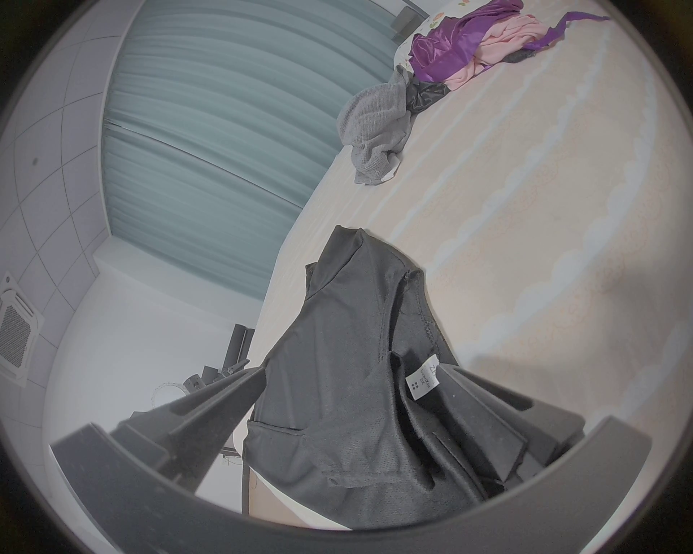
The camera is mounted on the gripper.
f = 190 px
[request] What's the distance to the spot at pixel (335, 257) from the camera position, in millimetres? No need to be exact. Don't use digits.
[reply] three hundred sixteen millimetres
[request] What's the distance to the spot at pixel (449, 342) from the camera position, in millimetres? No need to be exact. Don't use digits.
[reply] one hundred seventeen millimetres
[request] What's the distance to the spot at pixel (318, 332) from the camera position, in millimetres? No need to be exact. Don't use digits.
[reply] two hundred eighty-five millimetres
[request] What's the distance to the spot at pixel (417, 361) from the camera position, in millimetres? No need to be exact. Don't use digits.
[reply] one hundred twenty-nine millimetres
